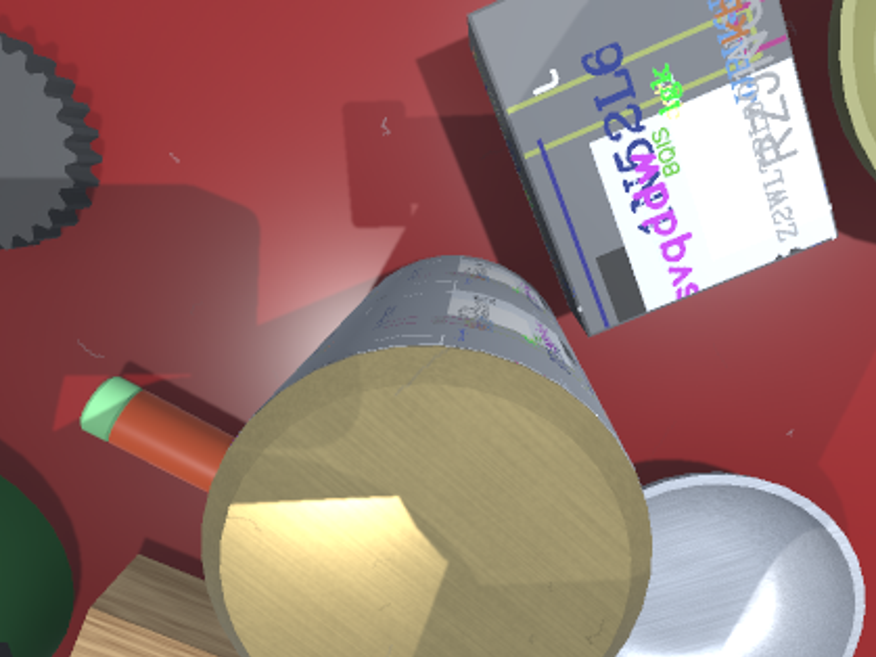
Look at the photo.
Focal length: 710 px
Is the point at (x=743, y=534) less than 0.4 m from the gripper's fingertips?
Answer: Yes
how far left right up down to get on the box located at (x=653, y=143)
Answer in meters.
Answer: right by 0.035 / up by 0.050
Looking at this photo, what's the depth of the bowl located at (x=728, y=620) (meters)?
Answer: 0.243
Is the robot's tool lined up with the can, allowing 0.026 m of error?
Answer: Yes
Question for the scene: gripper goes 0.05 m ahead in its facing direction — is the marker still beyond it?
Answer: Yes
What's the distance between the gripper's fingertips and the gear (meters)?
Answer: 0.186
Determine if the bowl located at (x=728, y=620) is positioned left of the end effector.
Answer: No
